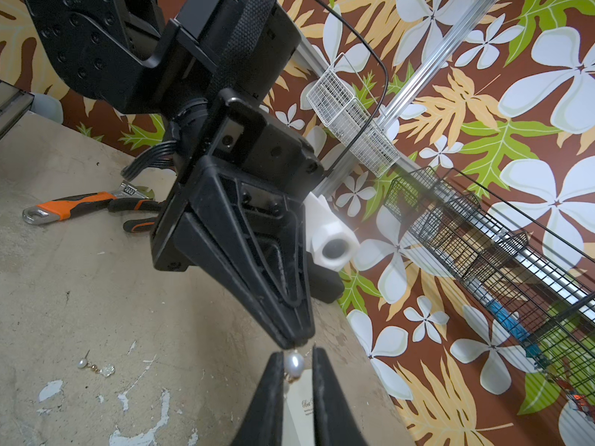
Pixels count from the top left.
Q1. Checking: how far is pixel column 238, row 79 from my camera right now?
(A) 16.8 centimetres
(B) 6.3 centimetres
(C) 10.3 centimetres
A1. (A)

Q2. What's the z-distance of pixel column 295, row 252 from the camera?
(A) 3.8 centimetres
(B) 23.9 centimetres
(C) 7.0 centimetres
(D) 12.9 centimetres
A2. (D)

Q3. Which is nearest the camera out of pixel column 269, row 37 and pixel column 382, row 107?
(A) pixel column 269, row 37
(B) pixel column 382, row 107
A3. (A)

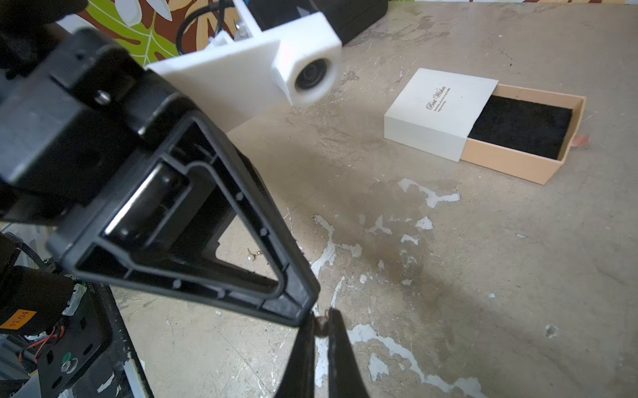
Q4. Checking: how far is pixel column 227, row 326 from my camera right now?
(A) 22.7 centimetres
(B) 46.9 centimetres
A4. (A)

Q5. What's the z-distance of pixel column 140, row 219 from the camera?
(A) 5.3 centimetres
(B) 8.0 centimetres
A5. (B)

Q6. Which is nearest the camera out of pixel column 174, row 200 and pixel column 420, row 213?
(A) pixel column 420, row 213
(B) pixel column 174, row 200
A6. (B)

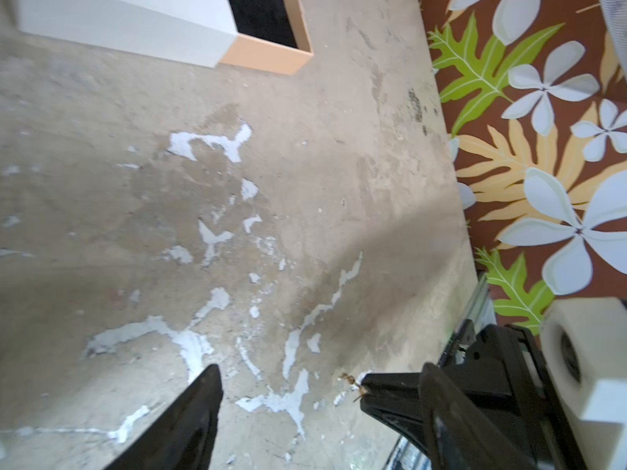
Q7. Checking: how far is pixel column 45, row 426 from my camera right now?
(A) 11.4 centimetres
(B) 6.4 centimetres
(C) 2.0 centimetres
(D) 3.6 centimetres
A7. (A)

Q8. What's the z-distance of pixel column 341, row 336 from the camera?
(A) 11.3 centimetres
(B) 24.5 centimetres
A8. (B)

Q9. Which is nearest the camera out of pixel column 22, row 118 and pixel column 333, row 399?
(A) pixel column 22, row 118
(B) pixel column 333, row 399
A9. (A)

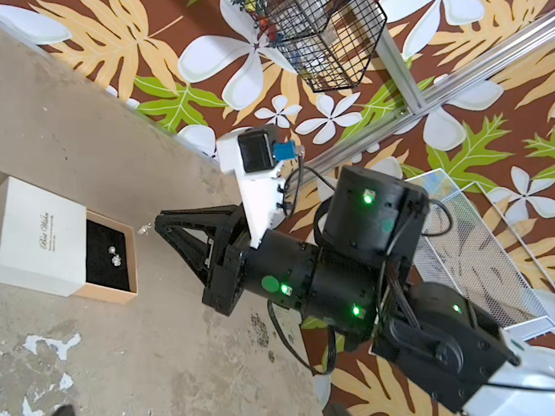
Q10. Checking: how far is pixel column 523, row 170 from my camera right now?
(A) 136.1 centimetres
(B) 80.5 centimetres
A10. (B)

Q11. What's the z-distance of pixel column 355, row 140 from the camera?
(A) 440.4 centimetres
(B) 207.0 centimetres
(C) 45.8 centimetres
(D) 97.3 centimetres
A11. (D)

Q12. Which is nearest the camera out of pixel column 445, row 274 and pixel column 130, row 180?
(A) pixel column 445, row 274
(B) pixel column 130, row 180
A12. (B)

